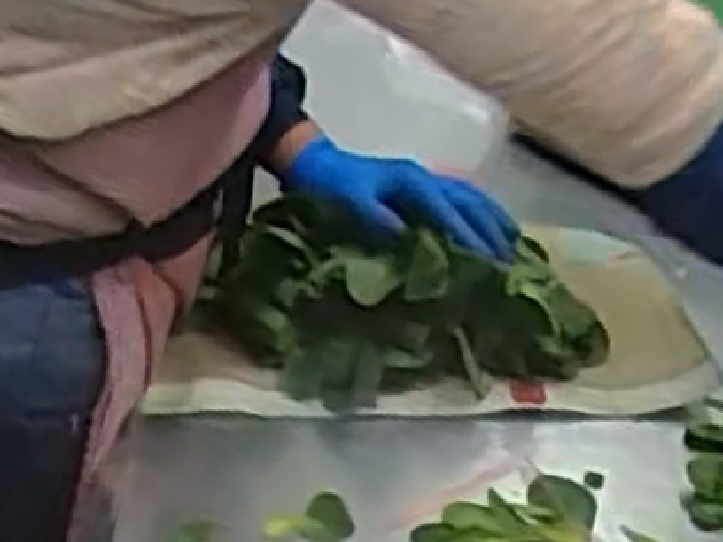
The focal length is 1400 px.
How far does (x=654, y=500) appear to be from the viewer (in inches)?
34.22

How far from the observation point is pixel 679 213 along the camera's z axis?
2.461 ft

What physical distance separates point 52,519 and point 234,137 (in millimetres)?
260

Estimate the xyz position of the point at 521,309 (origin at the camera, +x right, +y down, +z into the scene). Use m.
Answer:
(0.105, 0.026, 0.934)

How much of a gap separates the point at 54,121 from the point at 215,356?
26.6cm

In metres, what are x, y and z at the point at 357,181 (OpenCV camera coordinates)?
(-0.004, -0.062, 0.988)

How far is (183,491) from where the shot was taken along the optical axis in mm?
854

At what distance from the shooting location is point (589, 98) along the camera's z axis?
69.4 centimetres

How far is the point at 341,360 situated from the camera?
0.93m

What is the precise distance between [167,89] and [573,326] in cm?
39.1

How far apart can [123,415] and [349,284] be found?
0.18 meters

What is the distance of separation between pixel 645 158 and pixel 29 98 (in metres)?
0.32

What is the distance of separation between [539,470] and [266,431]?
17.7 cm

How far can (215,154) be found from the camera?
774 mm

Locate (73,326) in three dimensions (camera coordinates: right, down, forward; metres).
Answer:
(-0.169, 0.033, 0.811)

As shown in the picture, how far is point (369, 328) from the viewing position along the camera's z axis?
931 millimetres

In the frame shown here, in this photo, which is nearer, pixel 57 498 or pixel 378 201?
pixel 57 498

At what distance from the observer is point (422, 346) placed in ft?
3.05

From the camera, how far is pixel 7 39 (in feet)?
2.33
